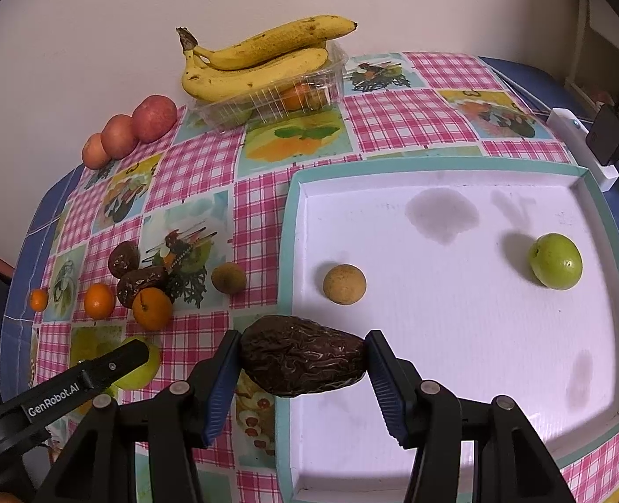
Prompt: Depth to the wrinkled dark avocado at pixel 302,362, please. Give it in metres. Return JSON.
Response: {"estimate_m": 0.098}

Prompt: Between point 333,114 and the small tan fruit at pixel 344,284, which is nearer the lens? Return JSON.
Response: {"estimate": "small tan fruit at pixel 344,284"}

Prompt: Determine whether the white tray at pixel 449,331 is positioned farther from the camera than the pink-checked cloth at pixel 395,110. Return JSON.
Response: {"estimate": false}

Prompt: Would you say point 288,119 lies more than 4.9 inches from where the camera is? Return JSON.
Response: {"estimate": true}

